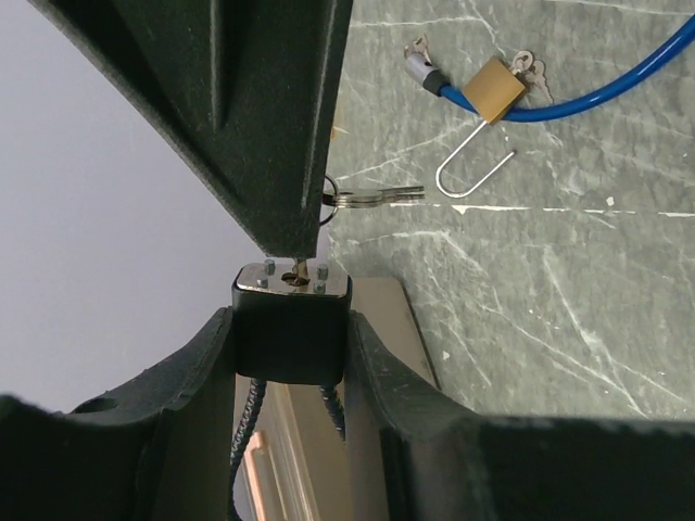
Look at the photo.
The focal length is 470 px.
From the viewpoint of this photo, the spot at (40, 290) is 55.8 cm away.
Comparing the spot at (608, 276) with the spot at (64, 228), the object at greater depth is the spot at (64, 228).
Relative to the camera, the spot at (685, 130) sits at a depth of 35.7 cm.
